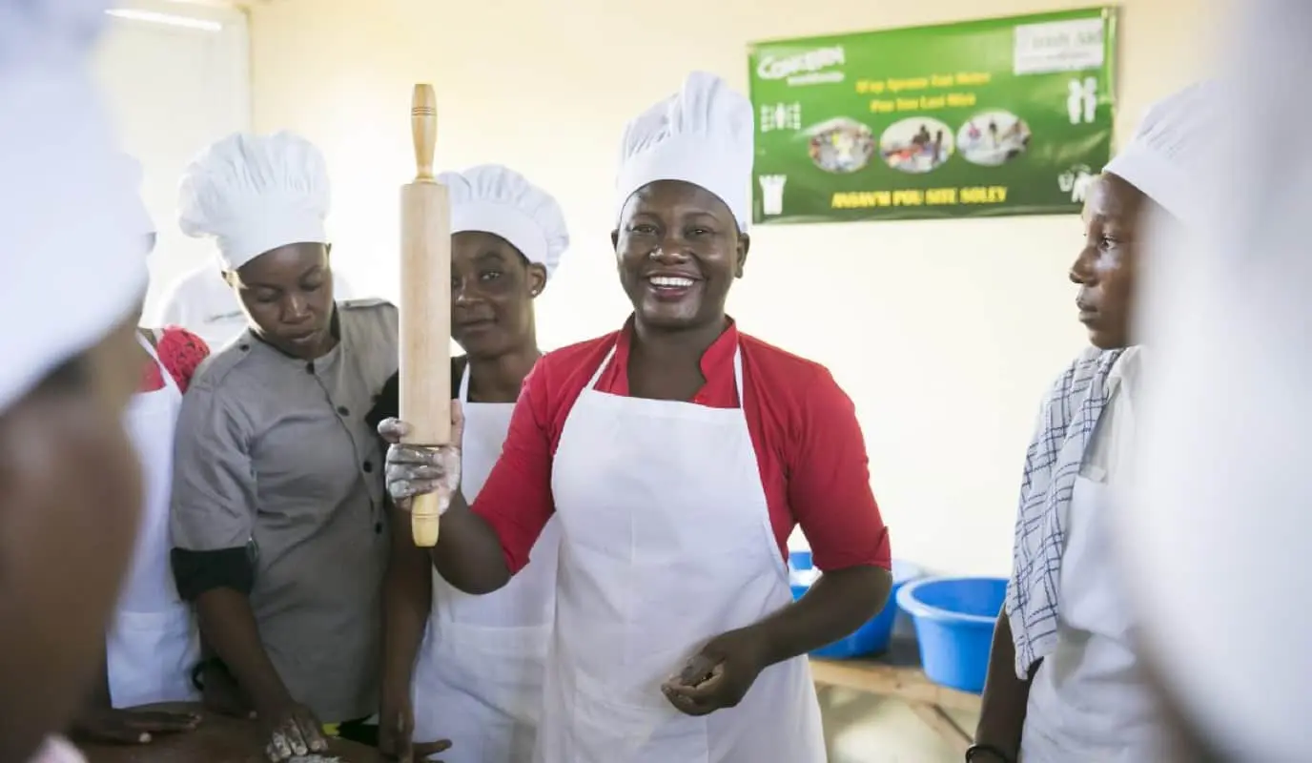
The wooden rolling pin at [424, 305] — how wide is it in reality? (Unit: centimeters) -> 5.0
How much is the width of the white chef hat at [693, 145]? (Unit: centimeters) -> 20.4
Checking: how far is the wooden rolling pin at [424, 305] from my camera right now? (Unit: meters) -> 1.454
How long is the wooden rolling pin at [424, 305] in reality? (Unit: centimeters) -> 48.6
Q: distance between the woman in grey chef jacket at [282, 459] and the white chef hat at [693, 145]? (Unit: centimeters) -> 74.6
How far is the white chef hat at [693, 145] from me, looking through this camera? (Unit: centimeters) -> 174.7
